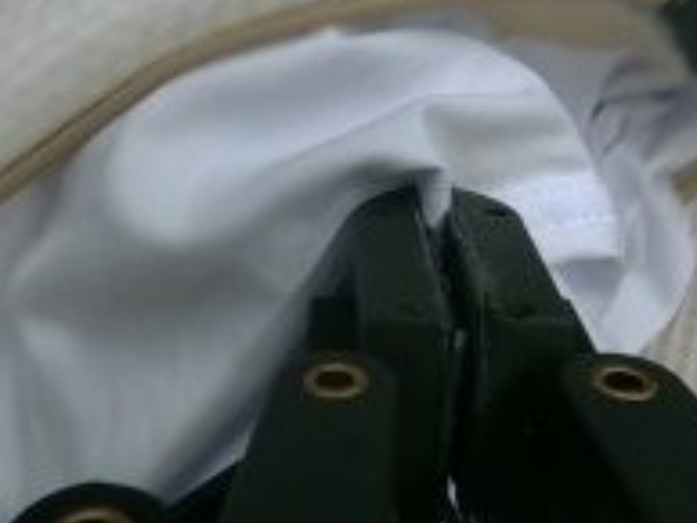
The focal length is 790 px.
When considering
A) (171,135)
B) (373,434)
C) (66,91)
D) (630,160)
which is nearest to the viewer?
(373,434)

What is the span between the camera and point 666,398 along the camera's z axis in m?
0.067

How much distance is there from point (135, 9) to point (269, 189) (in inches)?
1.46

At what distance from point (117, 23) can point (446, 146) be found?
0.048 m

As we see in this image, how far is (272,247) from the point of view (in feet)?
0.298

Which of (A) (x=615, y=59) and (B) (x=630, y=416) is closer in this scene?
(B) (x=630, y=416)

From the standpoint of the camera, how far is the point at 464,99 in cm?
9.5

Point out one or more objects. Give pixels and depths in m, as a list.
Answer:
- white cloth (193,243): 0.088 m

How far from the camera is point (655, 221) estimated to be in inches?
5.88

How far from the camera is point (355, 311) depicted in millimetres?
84

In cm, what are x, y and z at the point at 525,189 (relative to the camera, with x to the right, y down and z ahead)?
(2.3, -0.9, 10.1)

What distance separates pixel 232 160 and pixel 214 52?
0.041 feet

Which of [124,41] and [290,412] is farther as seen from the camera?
[124,41]

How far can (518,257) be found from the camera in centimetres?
8.4

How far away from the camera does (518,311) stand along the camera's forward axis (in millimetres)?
76

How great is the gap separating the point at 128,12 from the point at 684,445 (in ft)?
0.282

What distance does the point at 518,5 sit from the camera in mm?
100

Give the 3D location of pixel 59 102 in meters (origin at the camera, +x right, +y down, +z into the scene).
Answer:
(-0.040, -0.022, 0.108)
